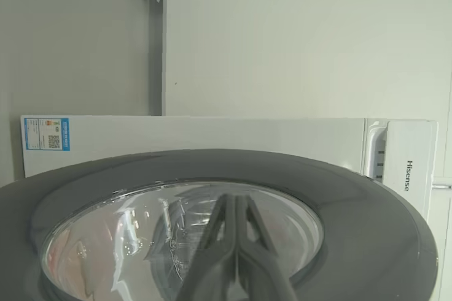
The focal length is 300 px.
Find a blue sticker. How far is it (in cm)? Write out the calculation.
Position in the image: (46, 132)
Edge pixels: (45, 150), (46, 117)
Size in the image = sqrt((46 - 45)^2 + (150 - 117)^2) = 33 px
Physical size ≈ 6.7 cm
Depth = focal length * physical size / size in the image = 300 * 6.7 / 33 = 60.9 cm
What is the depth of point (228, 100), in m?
1.08
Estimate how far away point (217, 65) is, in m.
1.08
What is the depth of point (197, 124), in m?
0.54
